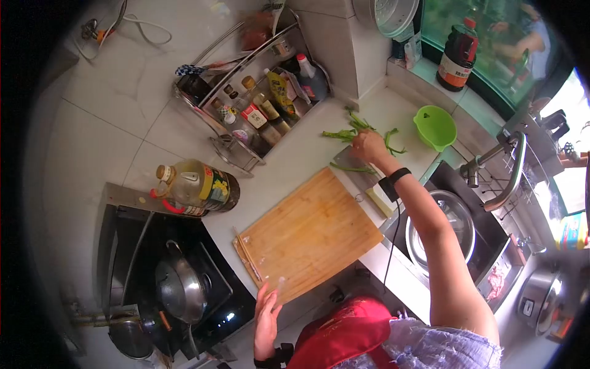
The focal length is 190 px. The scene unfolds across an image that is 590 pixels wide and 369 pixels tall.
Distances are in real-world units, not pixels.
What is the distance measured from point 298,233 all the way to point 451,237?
1.506 feet

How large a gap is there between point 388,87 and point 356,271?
112.7cm

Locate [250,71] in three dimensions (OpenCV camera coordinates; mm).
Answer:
(-221, -437, 558)

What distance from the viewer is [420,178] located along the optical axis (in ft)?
1.846

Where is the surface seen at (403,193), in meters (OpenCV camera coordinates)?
(0.208, 0.001, 0.393)

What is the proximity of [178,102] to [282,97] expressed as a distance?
0.366 meters

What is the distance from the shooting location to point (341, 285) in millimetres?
1239

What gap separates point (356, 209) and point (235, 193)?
1.497 ft

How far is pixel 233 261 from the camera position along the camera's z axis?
670mm

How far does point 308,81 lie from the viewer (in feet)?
1.928

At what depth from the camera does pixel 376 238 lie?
1.832 ft

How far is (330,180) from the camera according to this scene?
2.071 ft

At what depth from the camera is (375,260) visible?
0.551m

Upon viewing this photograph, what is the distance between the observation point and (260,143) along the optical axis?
630 mm

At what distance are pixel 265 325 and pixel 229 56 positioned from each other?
74.2 centimetres

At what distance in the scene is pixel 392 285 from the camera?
0.516 meters

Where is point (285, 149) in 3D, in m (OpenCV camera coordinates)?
(-0.100, -0.166, 0.706)
